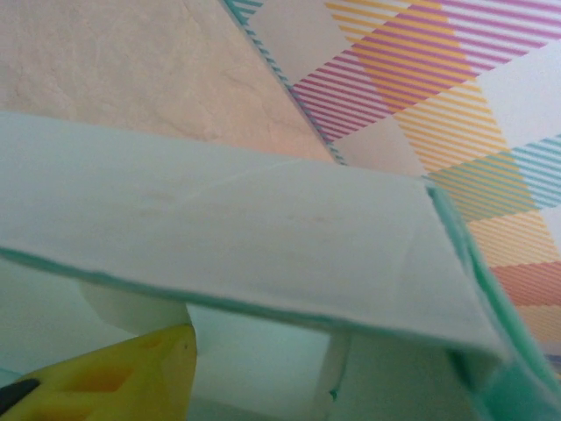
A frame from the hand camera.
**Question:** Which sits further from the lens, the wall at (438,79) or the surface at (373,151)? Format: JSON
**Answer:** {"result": "surface at (373,151)"}

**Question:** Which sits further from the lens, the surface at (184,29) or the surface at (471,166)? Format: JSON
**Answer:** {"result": "surface at (471,166)"}

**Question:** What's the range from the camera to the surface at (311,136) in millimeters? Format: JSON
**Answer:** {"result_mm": 407}

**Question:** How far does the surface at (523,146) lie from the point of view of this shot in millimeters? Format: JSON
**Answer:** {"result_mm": 345}

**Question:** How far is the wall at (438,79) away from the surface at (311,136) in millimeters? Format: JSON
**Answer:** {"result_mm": 144}

